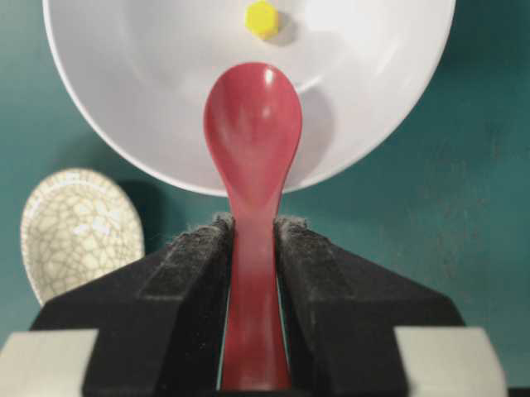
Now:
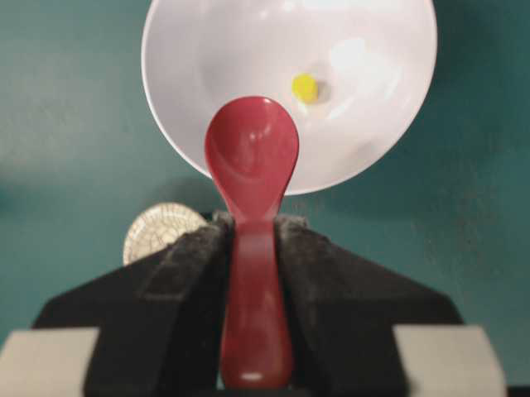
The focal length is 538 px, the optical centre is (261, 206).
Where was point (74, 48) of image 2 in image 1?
out of view
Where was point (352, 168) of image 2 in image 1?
[320, 166]
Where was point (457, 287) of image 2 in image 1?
hidden
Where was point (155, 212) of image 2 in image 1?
[64, 178]
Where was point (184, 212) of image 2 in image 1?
[102, 183]
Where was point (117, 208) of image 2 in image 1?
[22, 158]
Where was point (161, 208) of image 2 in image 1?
[72, 175]
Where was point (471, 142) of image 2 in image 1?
[473, 132]
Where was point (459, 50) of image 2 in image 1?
[477, 9]
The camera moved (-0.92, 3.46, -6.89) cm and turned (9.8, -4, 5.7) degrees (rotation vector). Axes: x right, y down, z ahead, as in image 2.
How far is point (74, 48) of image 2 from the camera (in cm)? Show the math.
Same point in image 1: out of view, so can't triangulate
Depth ≈ 37.2 cm
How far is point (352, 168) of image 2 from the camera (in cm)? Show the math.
Same point in image 1: (320, 166)
Lens distortion: small
Without the rotation = (320, 166) rotated by (-9.8, 4, -5.7) degrees = (359, 251)
Parallax in y = 251 − 168 = 83 px
Pixels from centre = 251 − 206 = 45 px
Depth = (focal length × move down − pixels from centre × move ahead) / parallax = (538 × 3.46 − 45 × (-6.89)) / 83 = (1861.48 − (-310.05)) / 83 = 2171.53 / 83 = 26.2 cm
